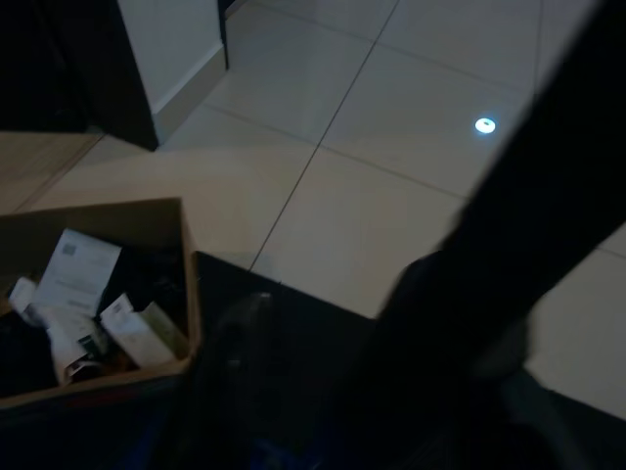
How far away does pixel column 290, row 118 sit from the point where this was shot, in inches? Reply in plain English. Around 38.1 in.
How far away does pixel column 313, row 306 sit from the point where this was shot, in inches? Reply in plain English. Around 27.8 in.
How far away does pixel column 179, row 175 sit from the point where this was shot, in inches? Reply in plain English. Around 33.2 in.
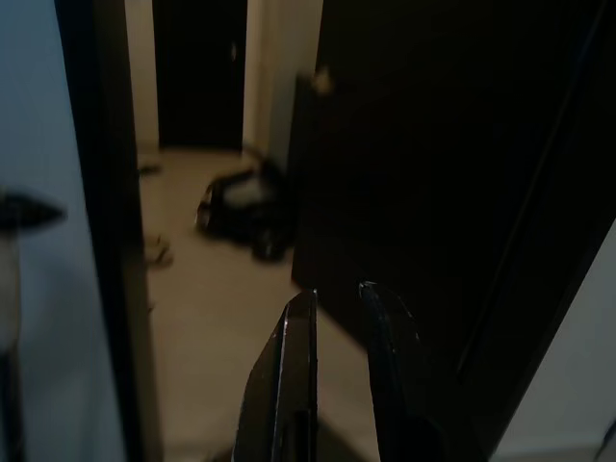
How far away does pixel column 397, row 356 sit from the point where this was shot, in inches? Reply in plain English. Around 3.0 in.
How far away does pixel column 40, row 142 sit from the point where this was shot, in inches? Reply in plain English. Around 17.1 in.
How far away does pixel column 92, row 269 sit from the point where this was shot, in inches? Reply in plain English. Around 19.8 in.
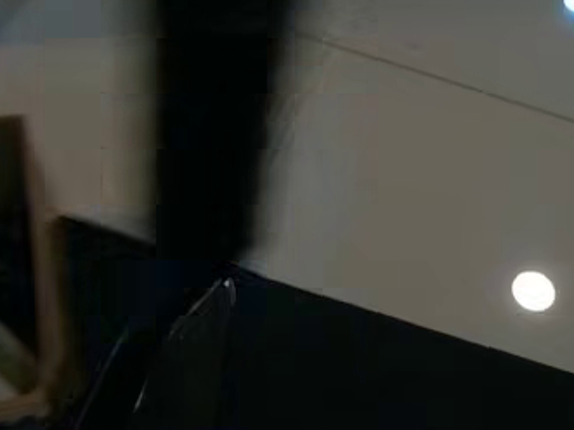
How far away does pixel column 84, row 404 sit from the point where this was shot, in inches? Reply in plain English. Around 3.2 in.
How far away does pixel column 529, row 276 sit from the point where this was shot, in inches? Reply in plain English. Around 30.3 in.
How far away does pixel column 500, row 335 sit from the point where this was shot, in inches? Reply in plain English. Around 28.9 in.
